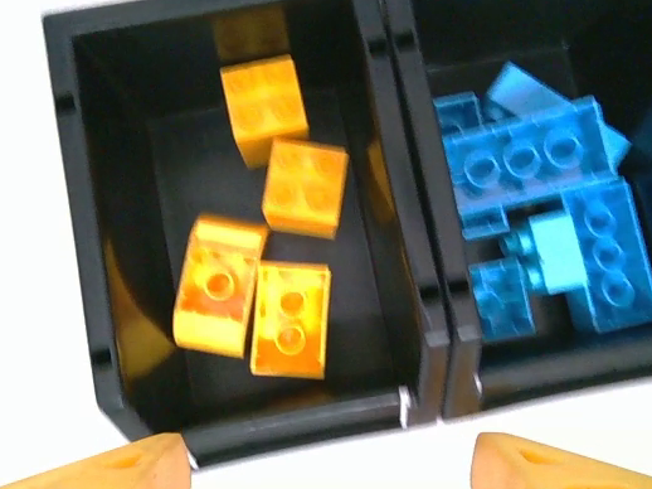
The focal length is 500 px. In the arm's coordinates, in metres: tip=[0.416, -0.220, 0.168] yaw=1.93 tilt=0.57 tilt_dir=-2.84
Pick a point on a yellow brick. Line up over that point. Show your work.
Yellow brick: pixel (263, 92)
Where the gripper would land: (320, 390)
Error right in the image ≈ -0.022 m
Error up in the image ≈ 0.128 m
Image right, in the arm's axes = (cos(yaw), sin(yaw)) = (cos(1.93), sin(1.93)) = (-0.352, 0.936)
Image up, in the arm's axes = (-sin(yaw), cos(yaw)) = (-0.936, -0.352)
Move = error right × image right + error up × image up = -0.022 × (-0.352, 0.936) + 0.128 × (-0.936, -0.352) = (-0.112, -0.066) m
Goal = tip + move = (0.416, -0.220) + (-0.112, -0.066) = (0.304, -0.286) m
Length of the move = √((-0.112)² + (-0.066)²) = 0.130 m
Lined up before moving (within 0.02 m)? 0.130 ≥ 0.02, so no
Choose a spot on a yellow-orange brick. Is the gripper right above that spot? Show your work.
Yellow-orange brick: pixel (302, 199)
Where the gripper would land: (320, 390)
Error right in the image ≈ -0.006 m
Error up in the image ≈ 0.080 m
Image right, in the arm's axes = (cos(yaw), sin(yaw)) = (cos(1.93), sin(1.93)) = (-0.352, 0.936)
Image up, in the arm's axes = (-sin(yaw), cos(yaw)) = (-0.936, -0.352)
Move = error right × image right + error up × image up = -0.006 × (-0.352, 0.936) + 0.080 × (-0.936, -0.352) = (-0.073, -0.034) m
Goal = tip + move = (0.416, -0.220) + (-0.073, -0.034) = (0.343, -0.254) m
Length of the move = √((-0.073)² + (-0.034)²) = 0.081 m
Lined up (within 0.02 m)? 0.081 ≥ 0.02, so no
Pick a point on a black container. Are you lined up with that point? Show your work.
Black container: pixel (151, 156)
Where the gripper would land: (320, 390)
Error right in the image ≈ -0.082 m
Error up in the image ≈ 0.113 m
Image right, in the arm's axes = (cos(yaw), sin(yaw)) = (cos(1.93), sin(1.93)) = (-0.352, 0.936)
Image up, in the arm's axes = (-sin(yaw), cos(yaw)) = (-0.936, -0.352)
Move = error right × image right + error up × image up = -0.082 × (-0.352, 0.936) + 0.113 × (-0.936, -0.352) = (-0.077, -0.117) m
Goal = tip + move = (0.416, -0.220) + (-0.077, -0.117) = (0.339, -0.337) m
Length of the move = √((-0.077)² + (-0.117)²) = 0.140 m
Lined up (within 0.02 m)? 0.140 ≥ 0.02, so no
